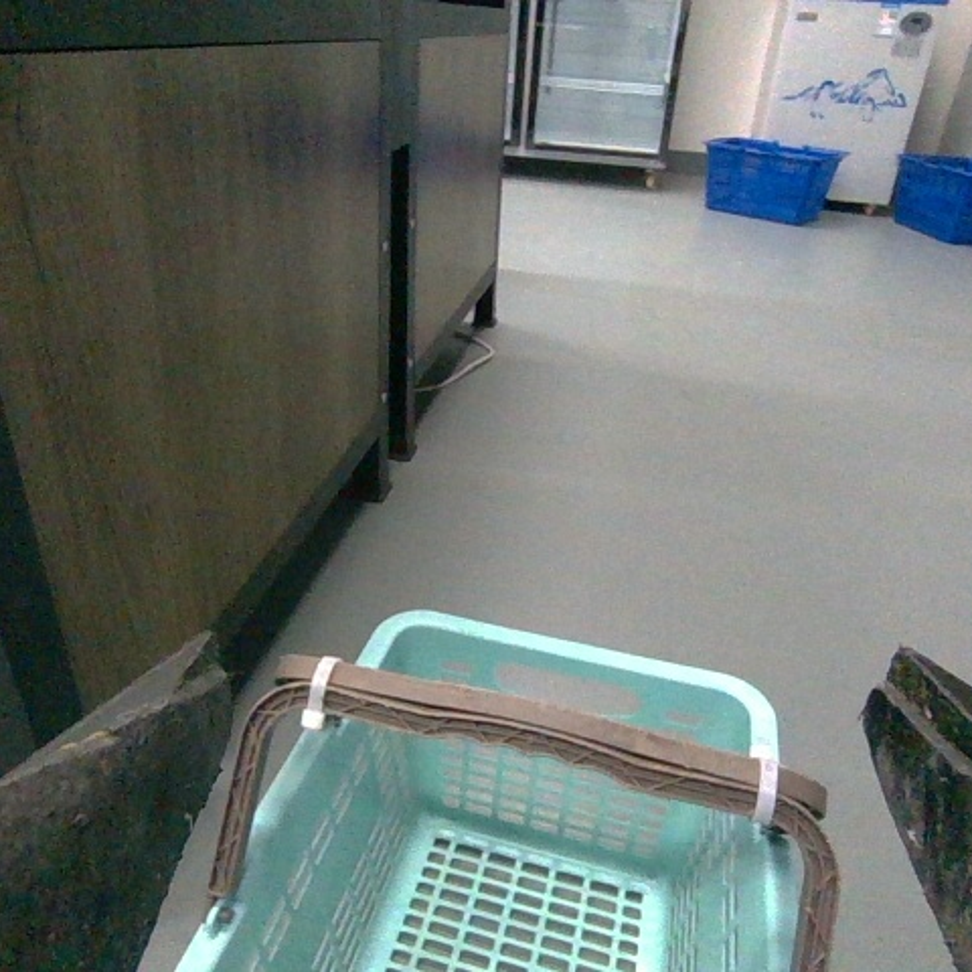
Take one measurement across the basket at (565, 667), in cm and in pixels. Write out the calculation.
True span ~ 27.8 cm
Edges: (229, 790), (825, 790)
Span in pixels = 825 - 229 = 596 px
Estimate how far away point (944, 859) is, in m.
0.084
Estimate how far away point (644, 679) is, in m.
0.563
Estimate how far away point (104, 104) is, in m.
0.448
